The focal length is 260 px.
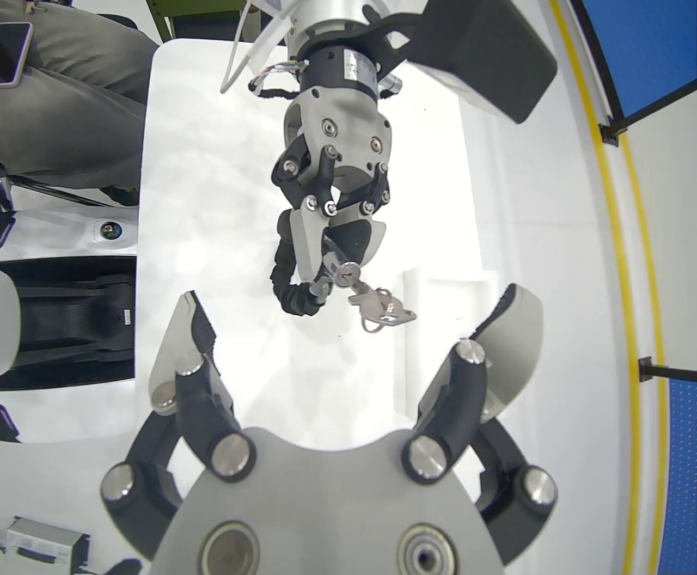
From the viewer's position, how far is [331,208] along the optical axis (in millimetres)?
168

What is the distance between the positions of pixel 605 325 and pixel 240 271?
195.6 centimetres

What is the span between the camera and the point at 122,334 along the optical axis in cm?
67.7

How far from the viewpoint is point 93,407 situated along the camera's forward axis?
583 mm

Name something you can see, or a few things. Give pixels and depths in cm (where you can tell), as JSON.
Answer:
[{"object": "ring", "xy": [375, 325]}, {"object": "keyhole", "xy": [347, 270], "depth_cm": 16.5}]

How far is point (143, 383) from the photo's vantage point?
0.374 meters

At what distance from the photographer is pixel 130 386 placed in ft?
1.998

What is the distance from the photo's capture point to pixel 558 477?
117.9cm

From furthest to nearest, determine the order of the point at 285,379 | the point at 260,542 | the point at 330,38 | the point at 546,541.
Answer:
1. the point at 546,541
2. the point at 285,379
3. the point at 330,38
4. the point at 260,542

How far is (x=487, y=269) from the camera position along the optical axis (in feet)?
4.009

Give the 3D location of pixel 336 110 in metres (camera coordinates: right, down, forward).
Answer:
(0.000, -0.110, 0.167)

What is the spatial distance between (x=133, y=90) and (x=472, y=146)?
1401 millimetres

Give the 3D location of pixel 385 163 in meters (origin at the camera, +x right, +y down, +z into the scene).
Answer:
(0.036, -0.083, 0.185)

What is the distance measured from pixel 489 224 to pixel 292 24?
135.1cm

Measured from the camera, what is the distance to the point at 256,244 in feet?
1.404

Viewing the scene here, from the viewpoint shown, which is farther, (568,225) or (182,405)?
(568,225)

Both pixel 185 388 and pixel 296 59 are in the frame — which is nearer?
pixel 185 388

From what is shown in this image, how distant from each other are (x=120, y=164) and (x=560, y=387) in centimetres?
192.1
